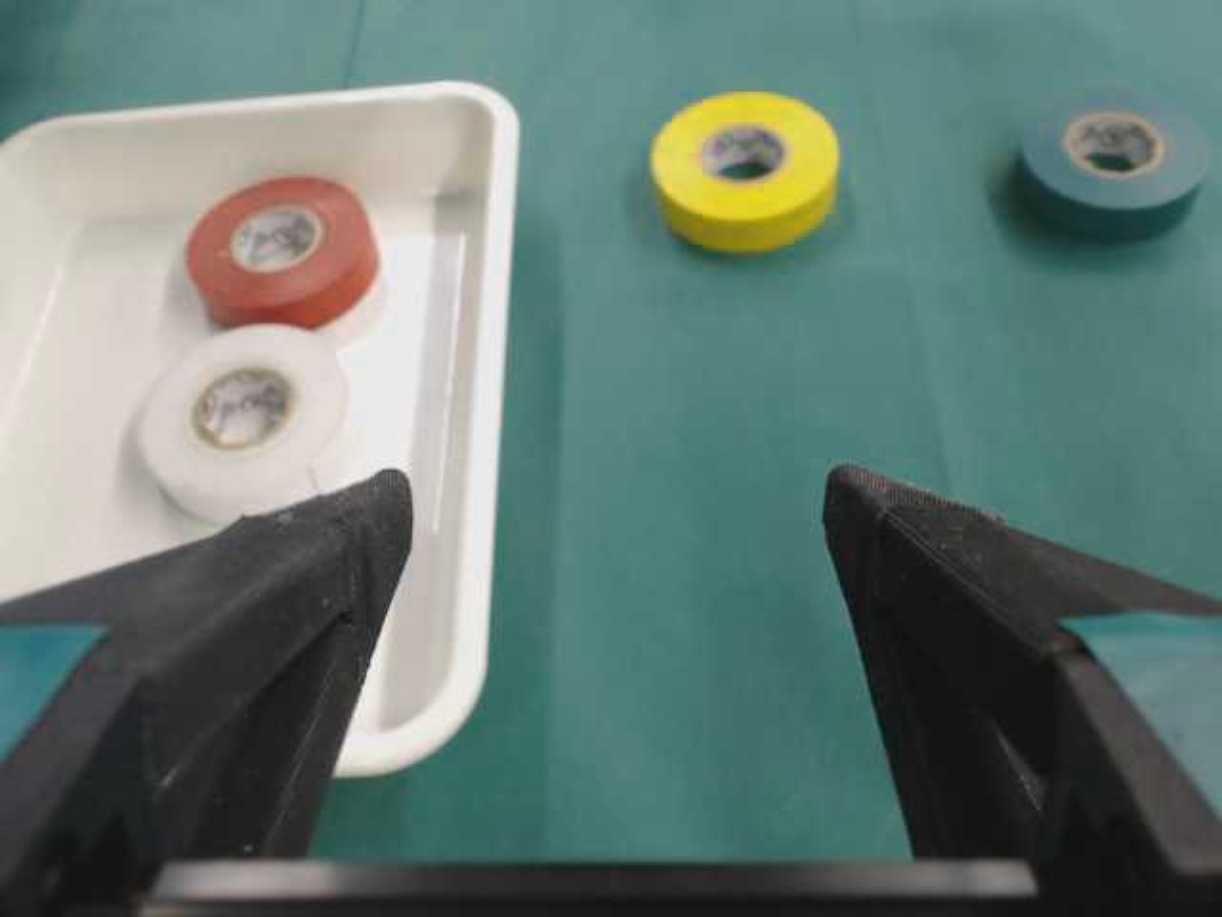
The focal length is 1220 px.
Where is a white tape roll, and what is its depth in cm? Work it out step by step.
Pixel: (243, 421)
Opposite edges: (144, 456), (347, 388)
Span in pixels = √((347 − 144)² + (456 − 388)²) = 214 px
Actual span ≈ 7.6 cm
Distance from the camera = focal length × actual span / span in pixels = 1220 × 7.6 / 214 = 43.3 cm
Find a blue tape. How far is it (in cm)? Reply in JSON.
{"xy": [1114, 163], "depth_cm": 49.8}
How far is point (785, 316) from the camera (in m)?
0.47
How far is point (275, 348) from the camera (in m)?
0.46
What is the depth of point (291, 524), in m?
0.14
